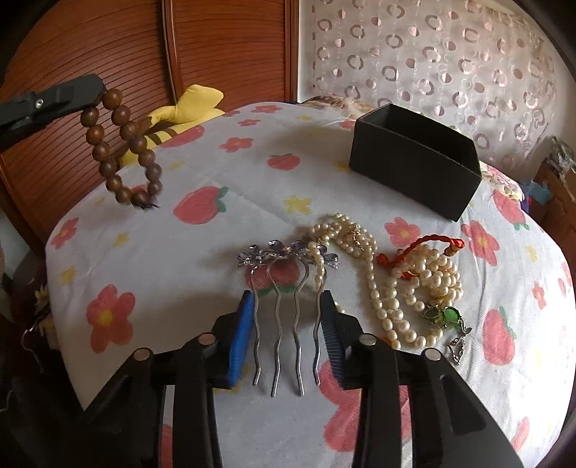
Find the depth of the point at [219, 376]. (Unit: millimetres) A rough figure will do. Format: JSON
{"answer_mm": 67}
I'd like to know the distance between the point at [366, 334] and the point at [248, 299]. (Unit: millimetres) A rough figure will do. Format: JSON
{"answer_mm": 64}
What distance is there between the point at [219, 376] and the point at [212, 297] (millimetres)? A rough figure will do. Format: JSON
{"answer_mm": 69}
